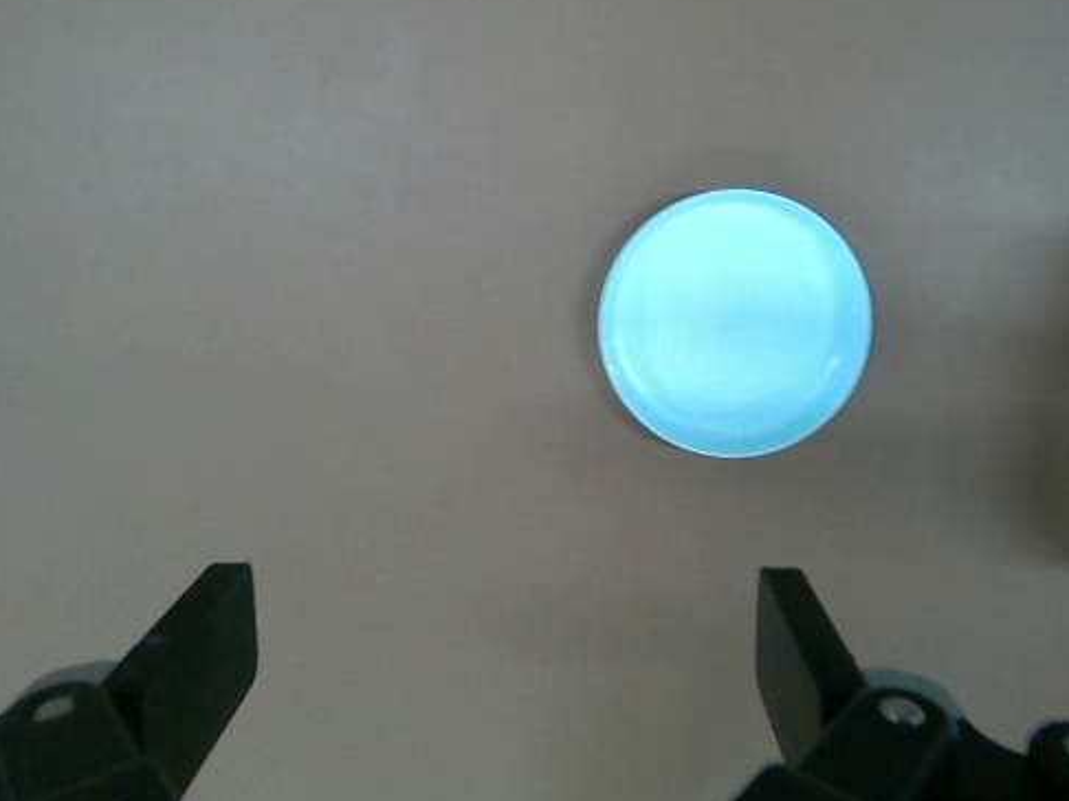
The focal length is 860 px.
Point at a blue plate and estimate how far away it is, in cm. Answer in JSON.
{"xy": [735, 295], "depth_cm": 59.7}
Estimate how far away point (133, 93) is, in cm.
59.1
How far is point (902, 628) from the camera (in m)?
0.625
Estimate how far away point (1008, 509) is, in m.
0.616
